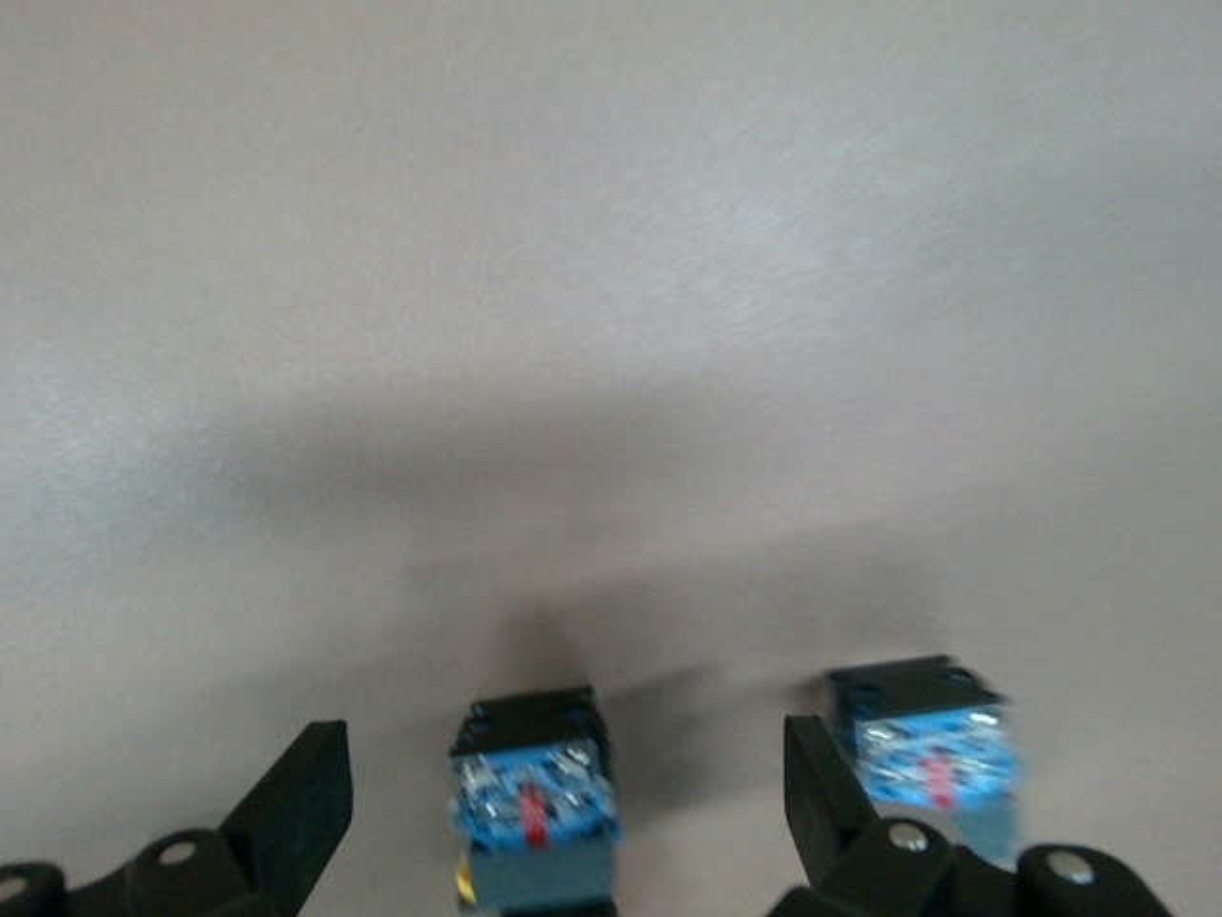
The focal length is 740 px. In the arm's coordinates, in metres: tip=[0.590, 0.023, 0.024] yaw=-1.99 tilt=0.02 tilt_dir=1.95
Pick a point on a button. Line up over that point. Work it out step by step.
Button: pixel (539, 803)
Spot straight below the gripper: (566, 730)
Error right in the image: about -0.005 m
Error up in the image: about -0.011 m
Image right, in the arm's axes = (cos(yaw), sin(yaw)) = (cos(-1.99), sin(-1.99)) = (-0.407, -0.913)
Image up, in the arm's axes = (-sin(yaw), cos(yaw)) = (0.913, -0.407)
Move = error right * image right + error up * image up = -0.005 * (-0.407, -0.913) + (-0.011) * (0.913, -0.407) = (-0.008, 0.009) m
Goal = tip + move = (0.590, 0.023) + (-0.008, 0.009) = (0.582, 0.032) m
Length of the move = sqrt((-0.008)^2 + 0.009^2) = 0.012 m
Lined up already (within 0.02 m)? 0.012 < 0.02, so yes
